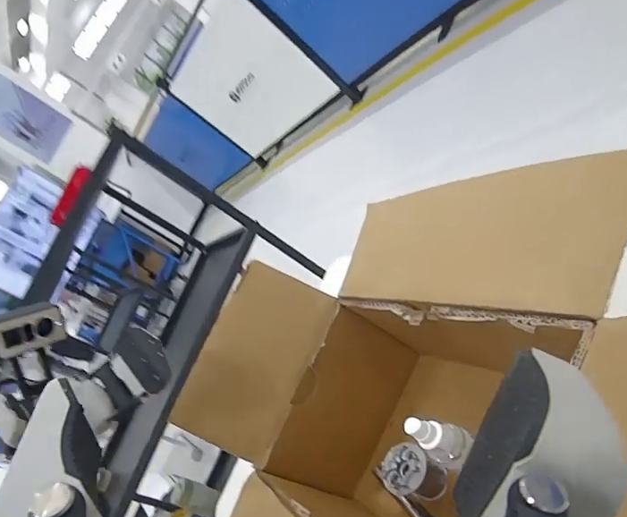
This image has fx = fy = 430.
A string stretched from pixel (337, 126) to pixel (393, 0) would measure 39.7 inches.
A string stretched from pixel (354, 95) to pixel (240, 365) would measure 115.9 inches.
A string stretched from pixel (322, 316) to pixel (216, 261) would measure 26.6 inches.
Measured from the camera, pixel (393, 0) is 100.1 inches away.
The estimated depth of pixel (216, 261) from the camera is 45.1 inches.
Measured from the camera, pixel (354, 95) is 125.1 inches away.
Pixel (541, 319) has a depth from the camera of 11.5 inches.
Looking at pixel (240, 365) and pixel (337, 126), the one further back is pixel (337, 126).
